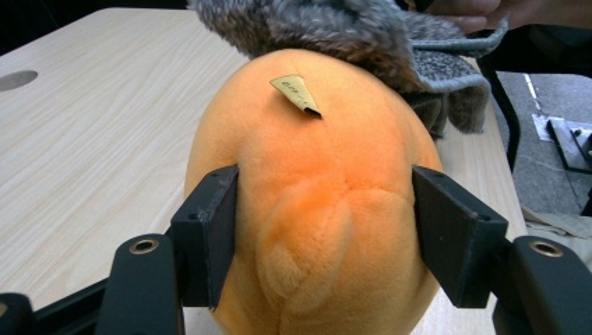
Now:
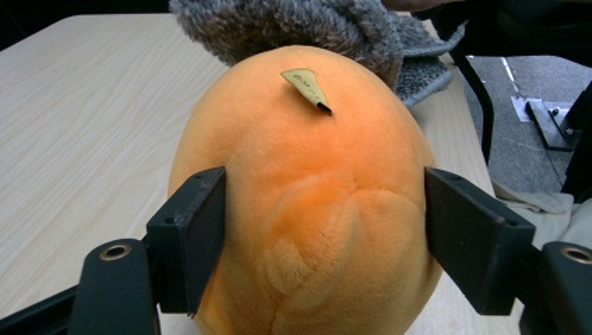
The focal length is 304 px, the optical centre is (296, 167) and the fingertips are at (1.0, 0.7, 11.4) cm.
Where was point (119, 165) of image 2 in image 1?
[149, 153]
